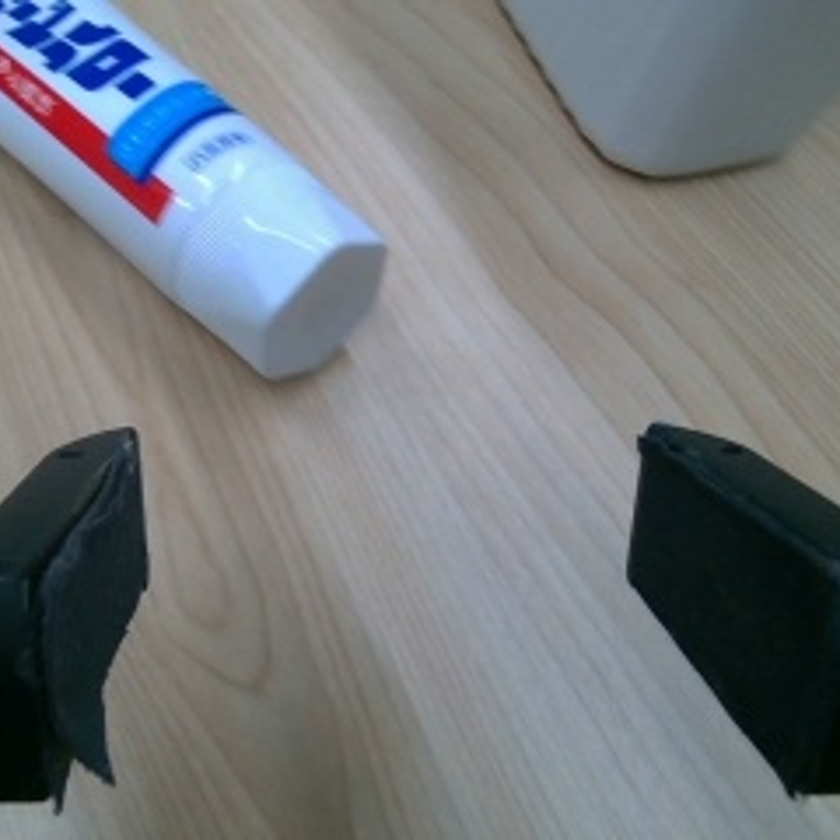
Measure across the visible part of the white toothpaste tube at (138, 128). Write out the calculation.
True size ≈ 3.8 cm
Edge pixels: (75, 204), (187, 70)
Apparent size = √((187 - 75)² + (204 - 70)²) = 175 px
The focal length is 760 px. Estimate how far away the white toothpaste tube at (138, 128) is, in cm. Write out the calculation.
Distance from the camera = focal length × true size / apparent size = 760 × 3.8 / 175 = 16.5 cm
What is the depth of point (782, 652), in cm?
7.3
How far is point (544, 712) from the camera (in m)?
0.148
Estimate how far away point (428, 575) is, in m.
0.157
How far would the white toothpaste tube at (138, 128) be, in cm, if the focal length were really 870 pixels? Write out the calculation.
Distance from the camera = focal length × true size / apparent size = 870 × 3.8 / 175 = 18.9 cm
